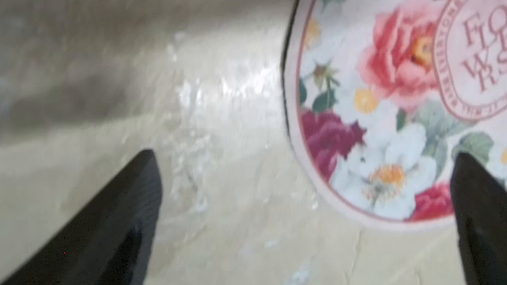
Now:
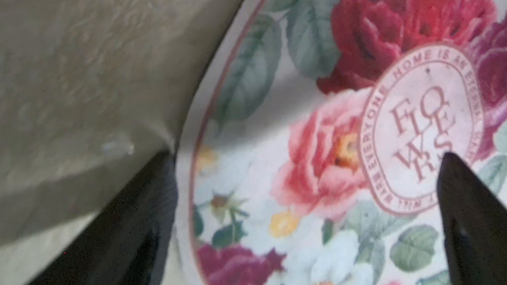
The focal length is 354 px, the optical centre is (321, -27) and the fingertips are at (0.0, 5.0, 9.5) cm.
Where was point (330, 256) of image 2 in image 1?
[402, 143]
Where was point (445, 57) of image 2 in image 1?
out of view
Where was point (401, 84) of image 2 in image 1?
[473, 0]
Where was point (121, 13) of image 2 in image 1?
out of view
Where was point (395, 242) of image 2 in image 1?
[456, 144]
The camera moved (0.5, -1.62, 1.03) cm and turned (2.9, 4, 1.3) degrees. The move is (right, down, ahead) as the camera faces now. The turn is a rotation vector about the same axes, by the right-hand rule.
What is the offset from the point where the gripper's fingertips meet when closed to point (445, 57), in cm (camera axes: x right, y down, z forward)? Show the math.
Match in image 1: out of view, so can't triangulate
Depth by eye ≈ 12.1 cm
Right of the camera ≈ 4.3 cm
Down from the camera ≈ 2.7 cm
Offset = (right, down, depth) - fingertips = (4.3, 2.7, 12.1) - (0.0, 5.0, 9.5) = (4.3, -2.3, 2.6) cm
If I closed now, would that point be between the fingertips? no
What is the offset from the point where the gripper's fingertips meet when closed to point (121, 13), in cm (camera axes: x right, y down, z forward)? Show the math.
Match in image 1: out of view, so can't triangulate
Depth by eye ≈ 7.8 cm
Right of the camera = (x - centre x) · depth / focal length = (121 - 321) · 7.8 / 354 = -4.4 cm
Down from the camera = (y - centre y) · depth / focal length = (13 - (-27)) · 7.8 / 354 = 0.9 cm
Offset = (right, down, depth) - fingertips = (-4.4, 0.9, 7.8) - (0.0, 5.0, 9.5) = (-4.4, -4.1, -1.7) cm
If I closed now, would that point be between the fingertips? no
